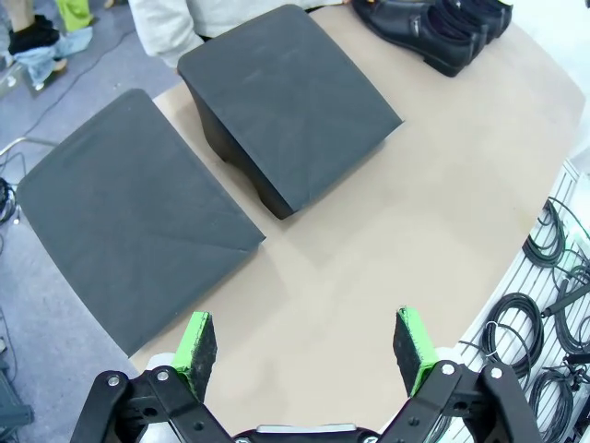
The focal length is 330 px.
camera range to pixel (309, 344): 0.406 m
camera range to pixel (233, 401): 0.375 m
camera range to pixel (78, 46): 1.617 m
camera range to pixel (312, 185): 0.405 m
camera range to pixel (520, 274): 0.615 m
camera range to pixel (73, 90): 1.550 m
